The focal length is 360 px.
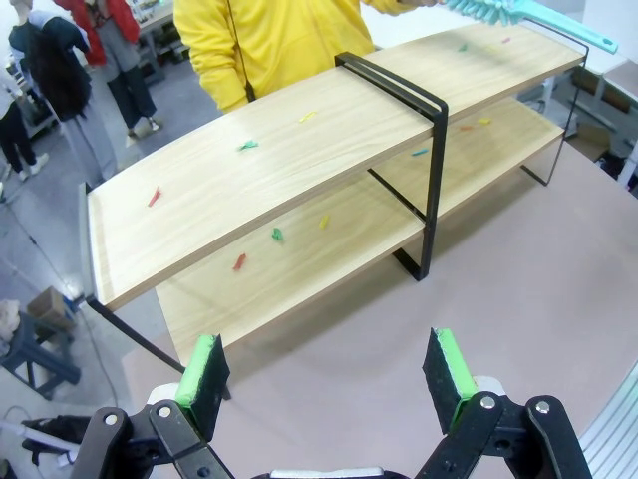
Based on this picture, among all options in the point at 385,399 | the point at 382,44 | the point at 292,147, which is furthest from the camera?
the point at 382,44

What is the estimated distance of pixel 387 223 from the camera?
53.4cm

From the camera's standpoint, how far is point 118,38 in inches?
82.24

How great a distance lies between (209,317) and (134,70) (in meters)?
2.73

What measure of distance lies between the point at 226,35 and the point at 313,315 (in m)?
0.58

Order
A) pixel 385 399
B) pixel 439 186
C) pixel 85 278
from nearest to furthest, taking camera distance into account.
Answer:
1. pixel 85 278
2. pixel 439 186
3. pixel 385 399

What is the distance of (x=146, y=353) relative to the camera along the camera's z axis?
0.64 m

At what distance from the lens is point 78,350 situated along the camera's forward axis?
1.67m

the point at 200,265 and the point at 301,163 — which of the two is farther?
the point at 200,265

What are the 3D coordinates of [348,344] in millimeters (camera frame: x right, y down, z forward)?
(50, 170, 599)

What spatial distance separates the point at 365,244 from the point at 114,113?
12.417 feet

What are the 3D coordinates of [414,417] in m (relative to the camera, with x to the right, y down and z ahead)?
(0.149, 0.269, 0.508)

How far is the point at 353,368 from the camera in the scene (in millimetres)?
573

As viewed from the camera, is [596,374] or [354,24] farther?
[354,24]

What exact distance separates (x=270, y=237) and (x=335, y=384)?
260 millimetres

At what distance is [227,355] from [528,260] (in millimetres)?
600

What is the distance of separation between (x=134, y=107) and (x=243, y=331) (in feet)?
9.43

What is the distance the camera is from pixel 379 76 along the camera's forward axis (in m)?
0.42

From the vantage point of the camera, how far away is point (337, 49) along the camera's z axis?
0.71m

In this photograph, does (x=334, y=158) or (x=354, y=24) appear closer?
(x=334, y=158)

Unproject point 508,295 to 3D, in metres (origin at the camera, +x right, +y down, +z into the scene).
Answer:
(0.348, 0.093, 0.597)

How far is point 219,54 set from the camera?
65.9 cm

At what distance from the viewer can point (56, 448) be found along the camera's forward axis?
1.22 meters
